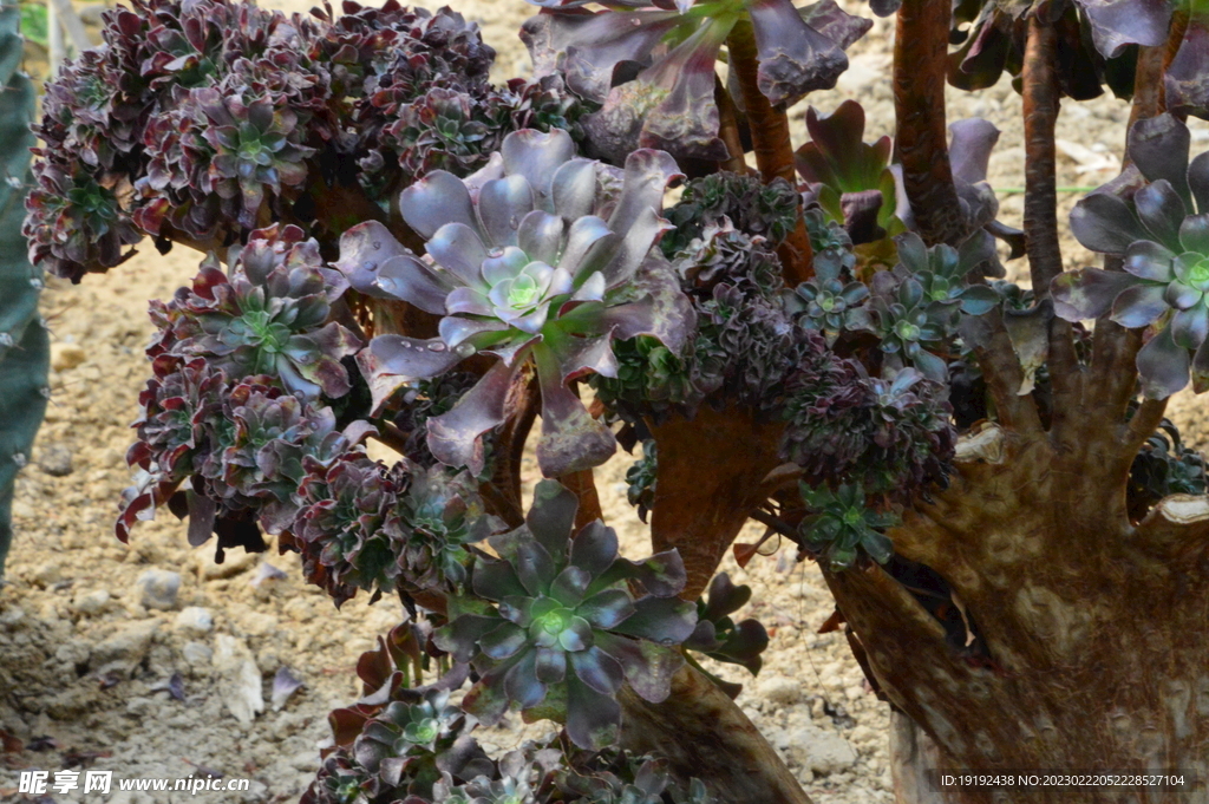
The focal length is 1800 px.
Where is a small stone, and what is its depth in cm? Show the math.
Pixel: (822, 751)
Edge pixels: (791, 742), (855, 760)
Apparent span = sqrt((855 - 791)^2 + (760 - 742)^2) = 66 px
Physical span: about 4.9 cm
Depth = focal length * physical span / apparent span = 1800 * 4.9 / 66 = 133.6 cm
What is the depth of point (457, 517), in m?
0.883
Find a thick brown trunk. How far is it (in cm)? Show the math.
Pixel: (708, 487)
Edge pixels: (683, 595), (733, 409)
Apparent span = sqrt((733 - 683)^2 + (595 - 409)^2) = 193 px
Physical span: about 10.7 cm
Depth = focal length * physical span / apparent span = 1800 * 10.7 / 193 = 99.8 cm
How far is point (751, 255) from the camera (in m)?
0.915
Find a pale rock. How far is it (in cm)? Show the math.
Pixel: (239, 679)
Edge pixels: (224, 634), (250, 721)
Apparent span = sqrt((250 - 224)^2 + (721 - 634)^2) = 91 px
Physical span: about 7.1 cm
Depth = focal length * physical span / apparent span = 1800 * 7.1 / 91 = 140.4 cm
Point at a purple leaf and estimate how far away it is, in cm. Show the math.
Pixel: (594, 45)
Edge pixels: (530, 54), (680, 20)
Apparent span = sqrt((680 - 530)^2 + (54 - 20)^2) = 154 px
Physical span: about 7.7 cm
Depth = focal length * physical span / apparent span = 1800 * 7.7 / 154 = 90.0 cm
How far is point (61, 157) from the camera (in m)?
1.002
